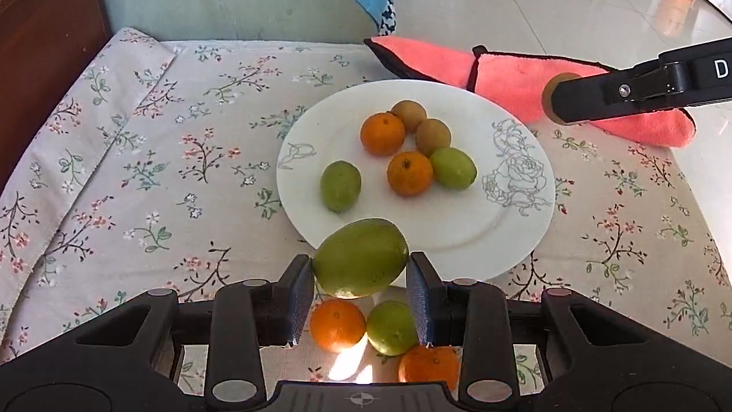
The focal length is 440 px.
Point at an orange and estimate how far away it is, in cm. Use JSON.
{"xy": [338, 326], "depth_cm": 21.9}
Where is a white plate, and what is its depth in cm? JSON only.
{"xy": [477, 231], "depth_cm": 28.7}
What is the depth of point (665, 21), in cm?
148.2
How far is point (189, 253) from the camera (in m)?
0.266
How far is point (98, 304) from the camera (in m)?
0.234
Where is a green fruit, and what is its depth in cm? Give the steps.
Location: (361, 257)
Edge pixels: (344, 226), (377, 292)
Apparent span = √((377 − 344)² + (292 − 226)²) = 74 px
Physical span ≈ 2.6 cm
Distance = focal length × physical span ÷ apparent span = 440 × 2.6 ÷ 74 = 15.5 cm
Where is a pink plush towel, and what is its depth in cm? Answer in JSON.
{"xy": [513, 81], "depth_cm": 38.1}
